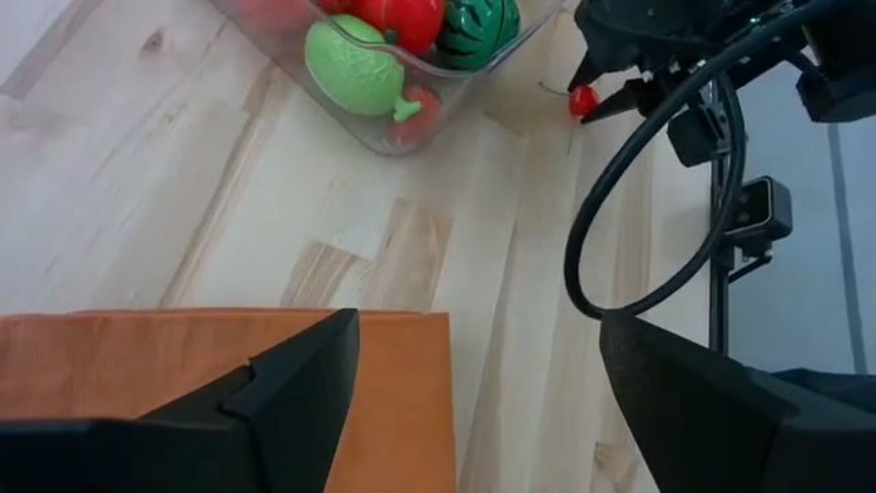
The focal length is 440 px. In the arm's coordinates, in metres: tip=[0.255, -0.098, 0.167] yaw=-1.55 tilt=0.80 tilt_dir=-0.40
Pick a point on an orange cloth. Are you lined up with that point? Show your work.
Orange cloth: at (205, 348)
Spot straight below the gripper: (346, 379)
Gap right in the picture ≈ -0.075 m
Gap up in the picture ≈ 0.013 m
Picture right, in the arm's axes = (cos(yaw), sin(yaw)) = (cos(-1.55), sin(-1.55)) = (0.021, -1.000)
Picture up, in the arm's axes = (-sin(yaw), cos(yaw)) = (1.000, 0.021)
Move = gap right × picture right + gap up × picture up = -0.075 × (0.021, -1.000) + 0.013 × (1.000, 0.021) = (0.011, 0.075) m
Goal = tip + move = (0.255, -0.098) + (0.011, 0.075) = (0.266, -0.023) m
Length of the move = √(0.011² + 0.075²) = 0.076 m
Lined up (within 0.02 m)? 0.076 ≥ 0.02, so no
